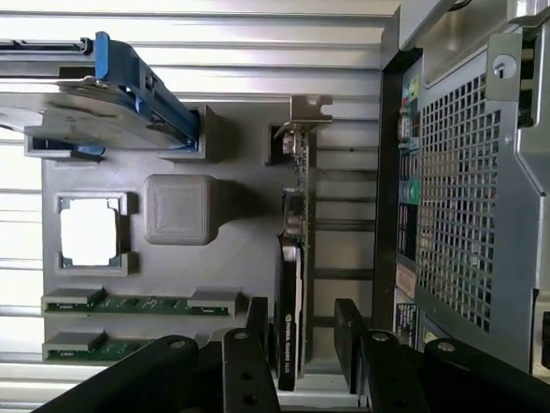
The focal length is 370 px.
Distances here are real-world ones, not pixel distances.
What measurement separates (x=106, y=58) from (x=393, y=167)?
20.9 cm

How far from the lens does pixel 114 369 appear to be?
0.288 feet

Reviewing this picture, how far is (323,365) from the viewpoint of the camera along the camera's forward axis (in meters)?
0.296

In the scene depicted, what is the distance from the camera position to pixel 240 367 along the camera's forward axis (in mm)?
89

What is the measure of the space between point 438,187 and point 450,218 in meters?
0.024

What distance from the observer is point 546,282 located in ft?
0.401

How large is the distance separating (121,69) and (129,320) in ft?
0.721

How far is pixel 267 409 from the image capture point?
0.073 metres

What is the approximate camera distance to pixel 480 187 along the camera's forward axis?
160mm

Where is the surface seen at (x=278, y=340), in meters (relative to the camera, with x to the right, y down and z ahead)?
(0.002, 0.081, 0.221)

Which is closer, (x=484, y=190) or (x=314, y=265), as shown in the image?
(x=484, y=190)

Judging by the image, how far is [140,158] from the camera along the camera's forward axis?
0.944ft

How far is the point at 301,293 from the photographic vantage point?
21.5 centimetres

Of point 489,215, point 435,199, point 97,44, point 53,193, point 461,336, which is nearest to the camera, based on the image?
point 97,44

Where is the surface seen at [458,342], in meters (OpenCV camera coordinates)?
(0.052, 0.039, 0.104)

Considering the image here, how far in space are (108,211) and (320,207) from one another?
0.534 feet

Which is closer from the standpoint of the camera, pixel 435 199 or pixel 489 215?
pixel 489 215
